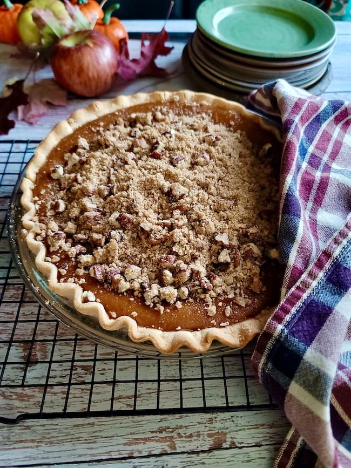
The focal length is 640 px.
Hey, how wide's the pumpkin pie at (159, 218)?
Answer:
25 centimeters
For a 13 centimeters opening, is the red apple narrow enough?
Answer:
Yes
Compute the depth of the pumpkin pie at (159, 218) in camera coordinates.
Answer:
56 centimeters
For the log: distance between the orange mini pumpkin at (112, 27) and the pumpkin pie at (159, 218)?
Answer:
34 centimeters
